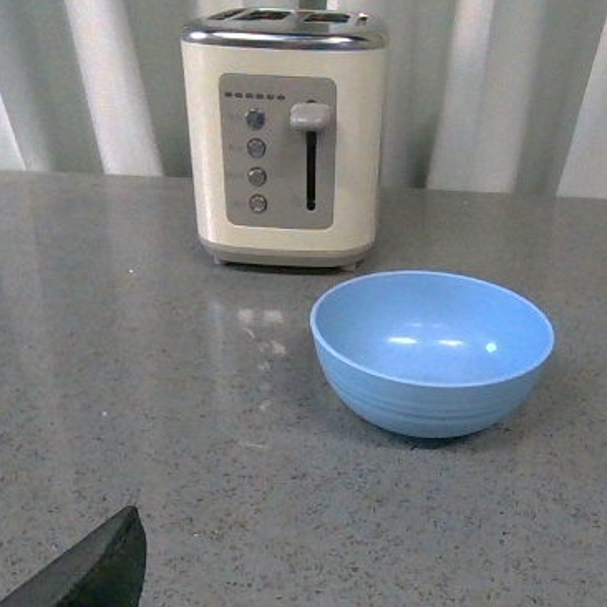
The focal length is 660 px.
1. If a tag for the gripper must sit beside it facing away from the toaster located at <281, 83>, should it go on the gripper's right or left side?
Right.
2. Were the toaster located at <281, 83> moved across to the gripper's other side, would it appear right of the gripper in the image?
Yes.
